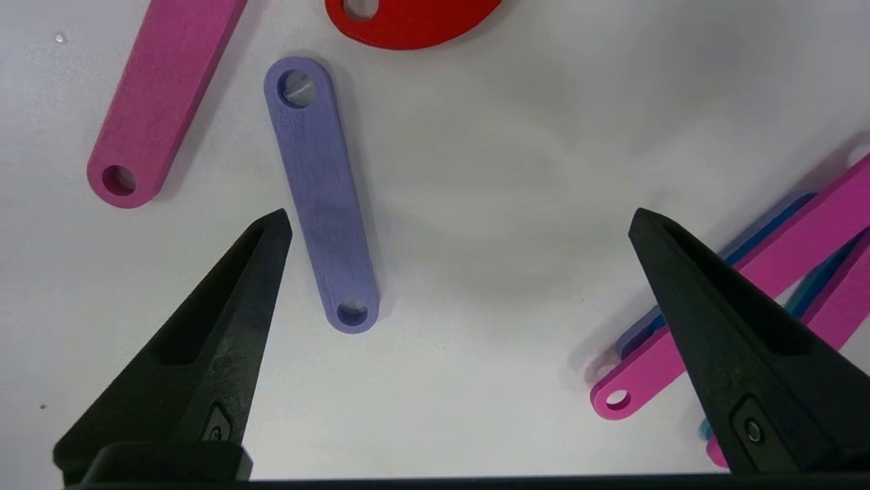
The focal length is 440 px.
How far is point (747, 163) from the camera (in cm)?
14.5
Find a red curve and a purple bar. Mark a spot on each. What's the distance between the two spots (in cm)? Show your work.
Red curve: pixel (408, 21), depth ≈ 11.6 cm
Purple bar: pixel (321, 198), depth ≈ 13.1 cm
Gap in the image plane ≈ 5.3 cm
Depth gap = 13.1 - 11.6 = 1.5 cm
Straight-line distance = √(gap in the image plane² + depth gap²) = √(5.3² + 1.5²) = 5.5 cm
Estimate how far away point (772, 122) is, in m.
0.140
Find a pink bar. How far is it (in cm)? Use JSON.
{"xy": [162, 96], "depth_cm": 11.7}
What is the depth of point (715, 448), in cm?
17.9
